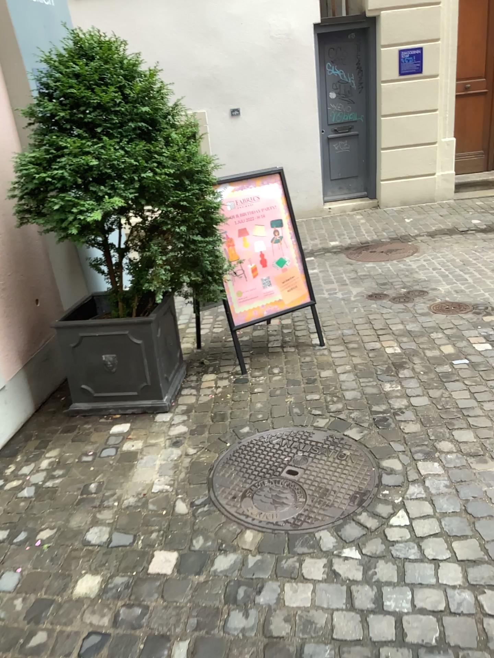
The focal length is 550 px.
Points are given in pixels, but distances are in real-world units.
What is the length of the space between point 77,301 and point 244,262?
110 centimetres

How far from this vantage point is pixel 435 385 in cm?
287

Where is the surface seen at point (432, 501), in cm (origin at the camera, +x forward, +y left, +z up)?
(207, -70, -68)

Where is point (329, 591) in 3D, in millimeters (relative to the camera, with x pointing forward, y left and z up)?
(1750, -266, -860)

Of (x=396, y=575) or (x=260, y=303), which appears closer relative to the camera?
(x=396, y=575)

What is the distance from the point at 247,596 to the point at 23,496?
115 cm

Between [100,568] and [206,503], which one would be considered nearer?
[100,568]

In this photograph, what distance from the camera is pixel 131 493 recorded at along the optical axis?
2.32 m

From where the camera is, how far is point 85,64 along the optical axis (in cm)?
258

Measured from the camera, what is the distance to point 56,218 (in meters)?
2.56

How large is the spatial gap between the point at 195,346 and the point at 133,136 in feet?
4.98

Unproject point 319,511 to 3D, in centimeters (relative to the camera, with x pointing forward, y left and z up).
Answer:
(210, -28, -73)

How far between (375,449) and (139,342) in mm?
1291

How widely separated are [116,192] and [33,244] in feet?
2.84

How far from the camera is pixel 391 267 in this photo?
498 centimetres

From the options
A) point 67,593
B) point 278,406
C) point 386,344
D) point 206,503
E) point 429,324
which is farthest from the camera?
point 429,324

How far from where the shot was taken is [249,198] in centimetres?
336

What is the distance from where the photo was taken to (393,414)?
2674mm

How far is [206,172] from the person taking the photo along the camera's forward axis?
2.82m

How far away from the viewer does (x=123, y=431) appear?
2.80 meters

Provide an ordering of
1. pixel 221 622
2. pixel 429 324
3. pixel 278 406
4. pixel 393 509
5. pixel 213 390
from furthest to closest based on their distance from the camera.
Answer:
pixel 429 324, pixel 213 390, pixel 278 406, pixel 393 509, pixel 221 622

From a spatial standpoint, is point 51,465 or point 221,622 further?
point 51,465

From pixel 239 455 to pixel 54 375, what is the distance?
4.56ft
